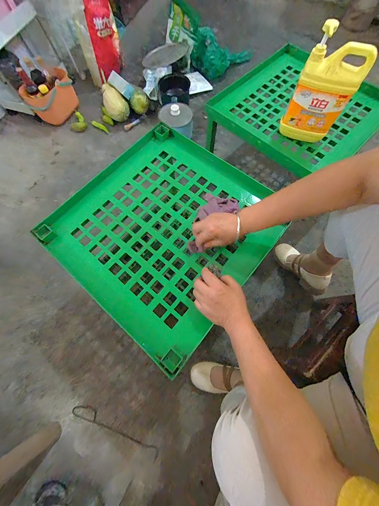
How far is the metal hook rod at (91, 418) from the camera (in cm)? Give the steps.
Edges: (74, 406), (158, 453)
True size ≈ 33.4 cm
Size in pixels = √((158 - 74)² + (453 - 406)²) = 96 px
Focal length ≈ 190 px
Depth = focal length · true size / size in pixels = 190 · 33.4 / 96 = 66.1 cm
